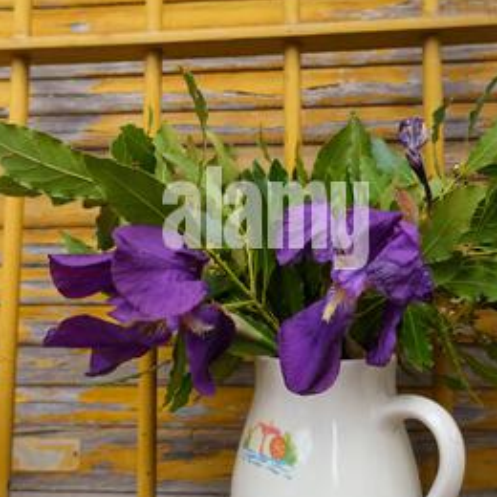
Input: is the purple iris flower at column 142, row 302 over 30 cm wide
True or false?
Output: false
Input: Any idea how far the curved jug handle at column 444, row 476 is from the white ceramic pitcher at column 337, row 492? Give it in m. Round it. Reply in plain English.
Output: The distance separating the curved jug handle at column 444, row 476 and the white ceramic pitcher at column 337, row 492 is roughly 0.06 m.
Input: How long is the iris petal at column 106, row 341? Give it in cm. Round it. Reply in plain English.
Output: End to end, the iris petal at column 106, row 341 spans about 7 cm.
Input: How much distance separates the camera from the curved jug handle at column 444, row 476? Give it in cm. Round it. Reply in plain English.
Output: From where the picture was taken, the curved jug handle at column 444, row 476 is about 45 cm away.
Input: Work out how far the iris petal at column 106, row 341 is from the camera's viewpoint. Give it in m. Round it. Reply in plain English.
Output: The z-distance from the camera to the iris petal at column 106, row 341 is 0.48 m.
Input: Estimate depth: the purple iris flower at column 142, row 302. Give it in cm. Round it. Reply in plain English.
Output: Relative to the camera, the purple iris flower at column 142, row 302 sits at a depth of 43 cm.
